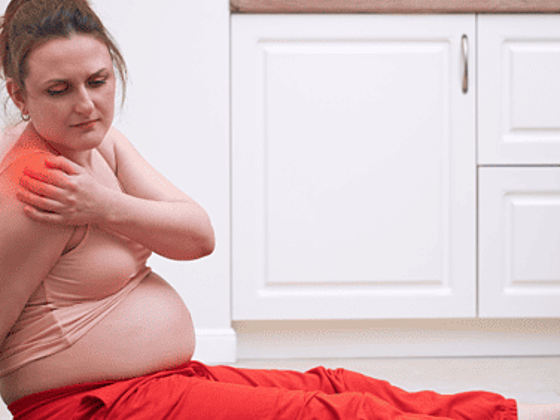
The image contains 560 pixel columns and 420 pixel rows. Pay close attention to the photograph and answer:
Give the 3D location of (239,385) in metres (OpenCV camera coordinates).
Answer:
(-0.06, 0.26, 1.63)

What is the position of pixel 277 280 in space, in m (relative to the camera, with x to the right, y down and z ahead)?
(-0.01, 0.18, 2.77)

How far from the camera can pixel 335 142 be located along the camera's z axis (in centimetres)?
276

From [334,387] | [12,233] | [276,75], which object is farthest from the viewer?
[276,75]

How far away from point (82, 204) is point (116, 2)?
1342mm

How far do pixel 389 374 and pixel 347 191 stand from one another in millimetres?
479

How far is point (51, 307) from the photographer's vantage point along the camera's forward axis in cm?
155

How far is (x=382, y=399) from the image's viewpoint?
1656 millimetres

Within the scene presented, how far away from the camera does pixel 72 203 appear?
146 cm

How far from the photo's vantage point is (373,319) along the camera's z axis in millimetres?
2814

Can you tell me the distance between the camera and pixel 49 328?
5.09ft

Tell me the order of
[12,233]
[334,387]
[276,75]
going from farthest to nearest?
[276,75] > [334,387] > [12,233]

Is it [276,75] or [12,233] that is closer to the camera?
[12,233]

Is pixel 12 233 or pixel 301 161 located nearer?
pixel 12 233

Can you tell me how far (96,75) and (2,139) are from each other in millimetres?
264

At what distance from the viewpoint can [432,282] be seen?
279cm

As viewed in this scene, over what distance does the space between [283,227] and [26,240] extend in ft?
4.41

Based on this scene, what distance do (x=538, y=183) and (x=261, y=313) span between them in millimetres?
775

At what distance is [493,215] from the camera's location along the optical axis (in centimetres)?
278

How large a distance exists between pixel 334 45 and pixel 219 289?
2.23 feet

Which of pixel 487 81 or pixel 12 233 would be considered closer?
pixel 12 233

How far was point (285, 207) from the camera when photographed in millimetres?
2764

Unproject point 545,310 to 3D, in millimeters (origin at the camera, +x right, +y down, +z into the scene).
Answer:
(679, 257, 2789)
